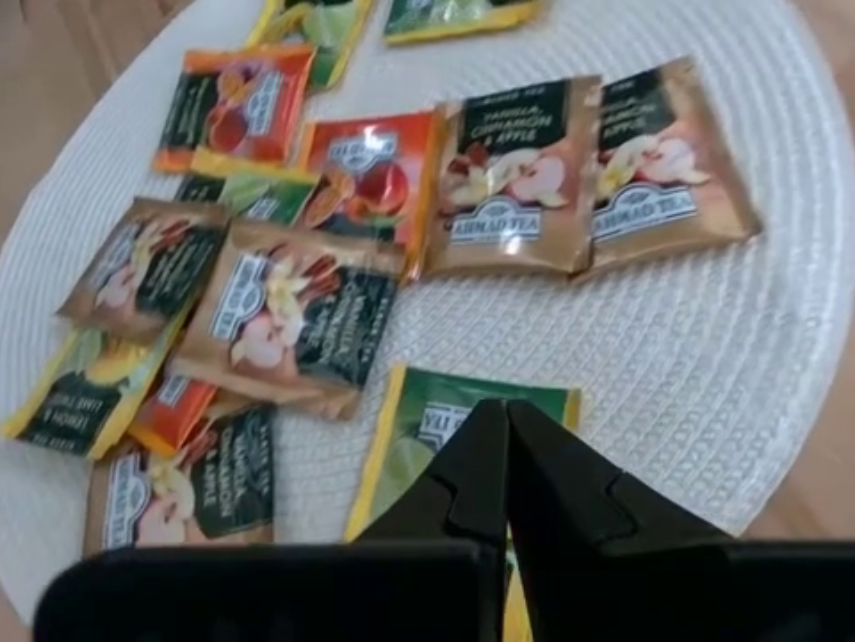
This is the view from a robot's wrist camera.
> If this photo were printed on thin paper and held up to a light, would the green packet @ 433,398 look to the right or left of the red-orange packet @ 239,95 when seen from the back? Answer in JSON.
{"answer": "left"}
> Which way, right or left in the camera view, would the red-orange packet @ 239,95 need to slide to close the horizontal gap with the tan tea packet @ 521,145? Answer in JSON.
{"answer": "right"}
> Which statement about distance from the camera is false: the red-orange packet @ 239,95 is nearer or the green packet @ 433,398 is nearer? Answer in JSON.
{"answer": "the red-orange packet is nearer"}
